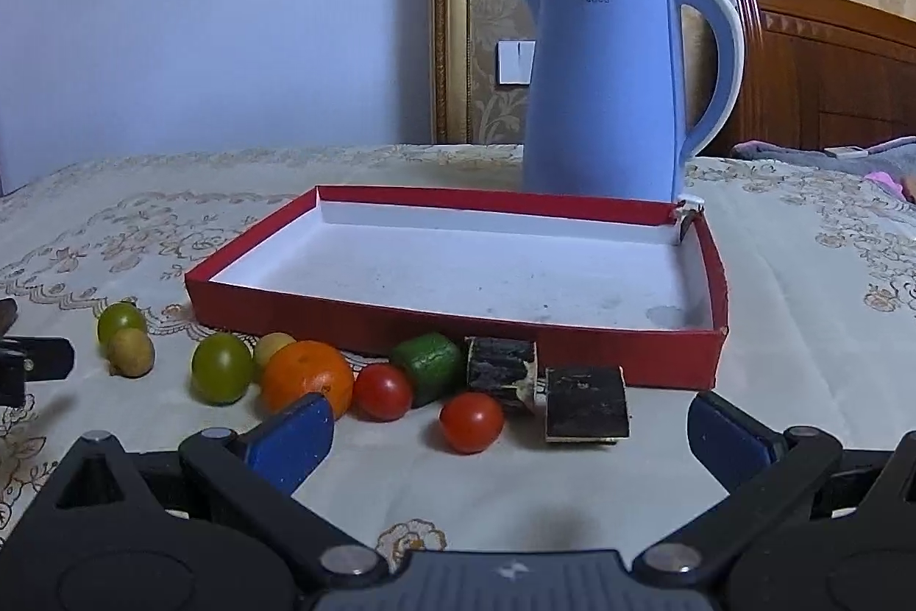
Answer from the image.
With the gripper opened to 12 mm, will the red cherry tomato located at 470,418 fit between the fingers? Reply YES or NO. NO
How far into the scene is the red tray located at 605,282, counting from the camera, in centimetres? About 37.2 cm.
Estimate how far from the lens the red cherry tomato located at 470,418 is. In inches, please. 8.8 in.
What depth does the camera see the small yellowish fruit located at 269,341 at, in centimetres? Estimated at 26.1 cm.
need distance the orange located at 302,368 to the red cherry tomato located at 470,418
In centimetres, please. Around 7.9 cm.
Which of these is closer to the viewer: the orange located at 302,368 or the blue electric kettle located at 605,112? The nearer one is the orange.
